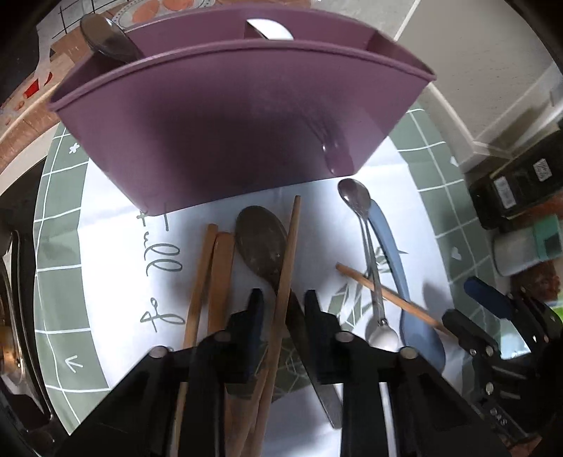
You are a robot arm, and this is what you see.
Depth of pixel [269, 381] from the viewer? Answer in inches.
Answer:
4.2 inches.
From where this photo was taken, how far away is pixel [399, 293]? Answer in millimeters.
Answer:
147 millimeters.
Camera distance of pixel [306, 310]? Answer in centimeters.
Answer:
9.9 centimeters.
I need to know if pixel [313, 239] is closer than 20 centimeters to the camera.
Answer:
Yep.
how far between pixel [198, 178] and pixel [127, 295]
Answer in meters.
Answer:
0.092 meters.
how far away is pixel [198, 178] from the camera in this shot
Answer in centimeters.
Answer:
11.0 centimeters.
